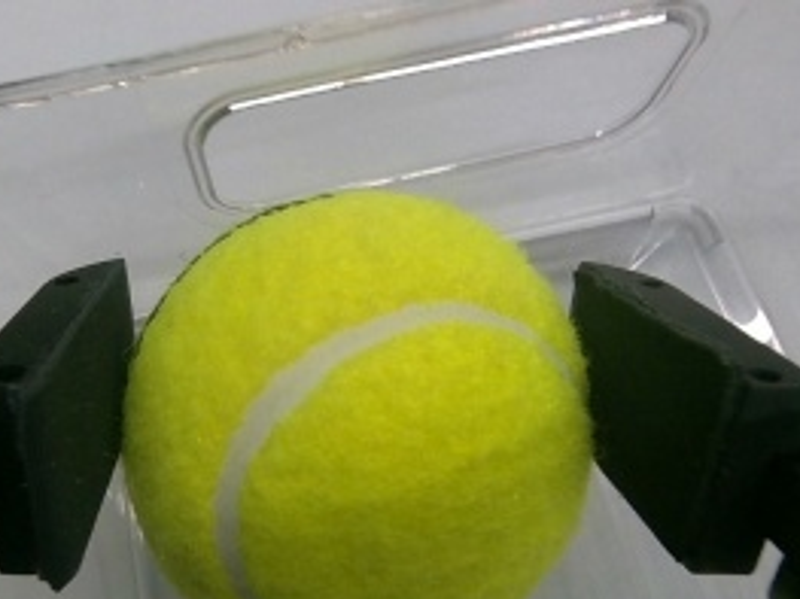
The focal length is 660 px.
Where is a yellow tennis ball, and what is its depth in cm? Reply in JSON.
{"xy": [357, 418], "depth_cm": 7.6}
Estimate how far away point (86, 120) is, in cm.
18.2
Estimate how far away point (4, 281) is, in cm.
16.7
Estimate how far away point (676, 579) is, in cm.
13.3
